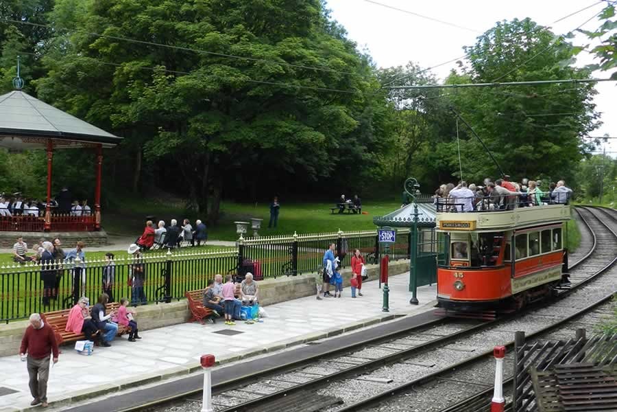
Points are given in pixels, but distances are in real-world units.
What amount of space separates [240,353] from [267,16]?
25.6 m

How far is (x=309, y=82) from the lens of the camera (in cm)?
3478

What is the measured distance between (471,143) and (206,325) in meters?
33.6

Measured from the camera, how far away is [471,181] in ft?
159

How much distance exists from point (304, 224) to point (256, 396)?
2828 cm

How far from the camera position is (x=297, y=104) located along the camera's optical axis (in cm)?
3616

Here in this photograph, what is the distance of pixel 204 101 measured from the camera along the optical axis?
116ft

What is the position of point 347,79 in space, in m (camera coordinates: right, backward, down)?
(2.12, -36.84, -6.75)

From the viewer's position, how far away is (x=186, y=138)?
3459 centimetres

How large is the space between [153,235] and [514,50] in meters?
31.1

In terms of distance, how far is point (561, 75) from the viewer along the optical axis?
4322 centimetres

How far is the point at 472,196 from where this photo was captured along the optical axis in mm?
19219

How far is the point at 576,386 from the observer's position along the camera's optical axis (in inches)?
353

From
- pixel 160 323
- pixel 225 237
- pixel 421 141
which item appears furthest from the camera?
pixel 421 141

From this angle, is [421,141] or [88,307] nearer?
[88,307]

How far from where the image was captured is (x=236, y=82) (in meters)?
33.0

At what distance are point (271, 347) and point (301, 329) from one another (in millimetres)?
2288

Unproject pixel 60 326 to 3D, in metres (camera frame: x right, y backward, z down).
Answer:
(-5.32, -14.74, 2.58)

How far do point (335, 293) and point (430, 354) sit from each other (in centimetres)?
808

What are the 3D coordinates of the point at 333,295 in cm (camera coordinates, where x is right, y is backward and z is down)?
(86, -2350, 306)

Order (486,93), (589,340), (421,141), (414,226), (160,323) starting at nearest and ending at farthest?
(589,340)
(160,323)
(414,226)
(486,93)
(421,141)

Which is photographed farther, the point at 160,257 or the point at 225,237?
the point at 225,237

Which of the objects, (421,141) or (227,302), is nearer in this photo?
(227,302)
